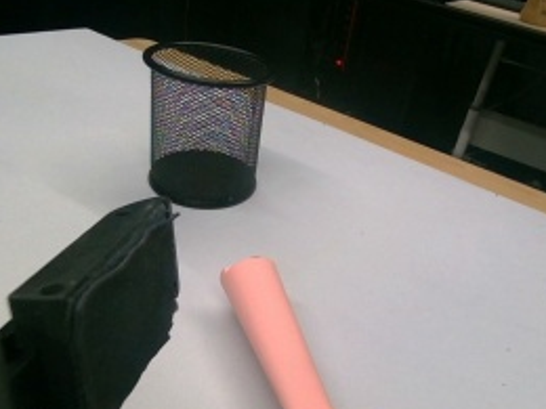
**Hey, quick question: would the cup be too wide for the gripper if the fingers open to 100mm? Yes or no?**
No.

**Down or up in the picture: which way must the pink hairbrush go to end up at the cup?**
up

